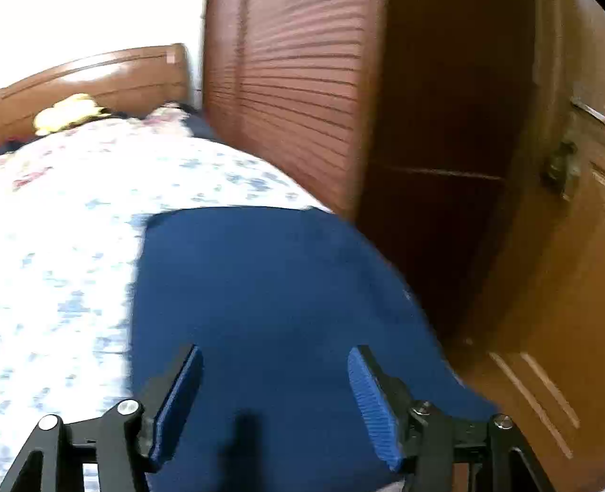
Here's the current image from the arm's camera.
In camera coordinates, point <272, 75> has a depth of 77 centimeters.
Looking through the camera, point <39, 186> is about 61 centimeters away.
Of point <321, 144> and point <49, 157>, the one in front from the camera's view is point <321, 144>.
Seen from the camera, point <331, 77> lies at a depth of 56 centimeters.
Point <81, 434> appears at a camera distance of 5 centimeters.
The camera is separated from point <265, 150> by 92 centimeters.
